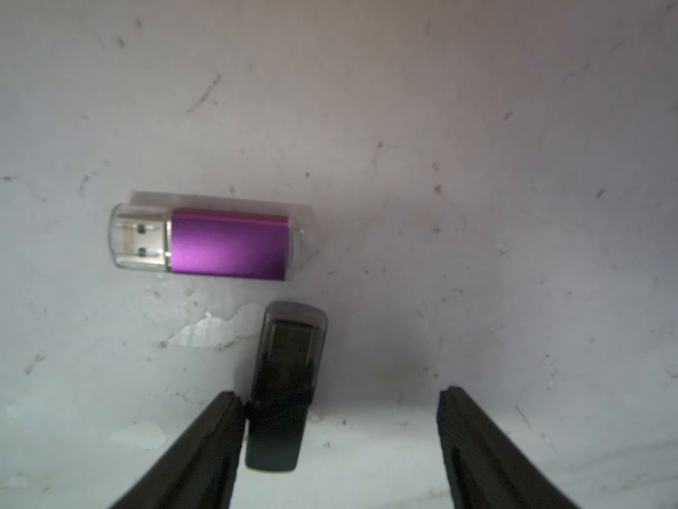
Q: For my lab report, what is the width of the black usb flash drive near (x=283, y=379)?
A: 1.9 cm.
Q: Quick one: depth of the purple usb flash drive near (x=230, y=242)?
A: 8.1 cm.
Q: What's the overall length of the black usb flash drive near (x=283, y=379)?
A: 5.2 cm.
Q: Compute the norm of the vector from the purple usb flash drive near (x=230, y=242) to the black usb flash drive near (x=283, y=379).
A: 4.1 cm.
